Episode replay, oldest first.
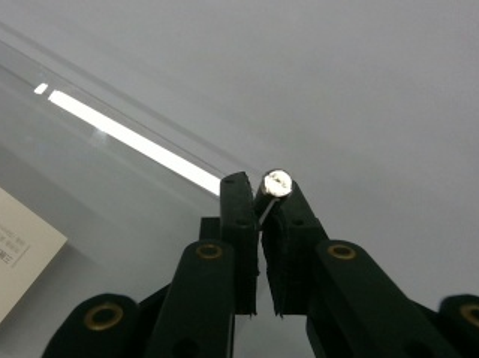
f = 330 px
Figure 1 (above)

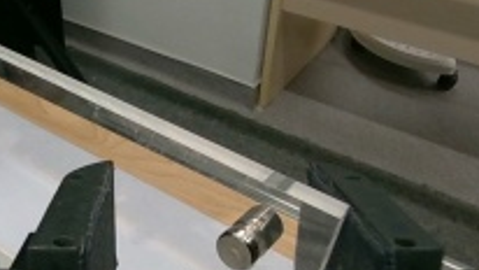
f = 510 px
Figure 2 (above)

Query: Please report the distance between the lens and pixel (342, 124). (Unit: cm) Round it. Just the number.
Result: 157
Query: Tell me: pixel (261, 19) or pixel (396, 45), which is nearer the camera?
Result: pixel (261, 19)
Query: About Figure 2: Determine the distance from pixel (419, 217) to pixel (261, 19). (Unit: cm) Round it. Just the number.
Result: 66
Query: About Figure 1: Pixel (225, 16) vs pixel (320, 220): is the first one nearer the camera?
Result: No.
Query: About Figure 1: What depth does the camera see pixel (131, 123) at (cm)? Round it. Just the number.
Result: 16
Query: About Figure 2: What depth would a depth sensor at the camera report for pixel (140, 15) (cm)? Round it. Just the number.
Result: 162
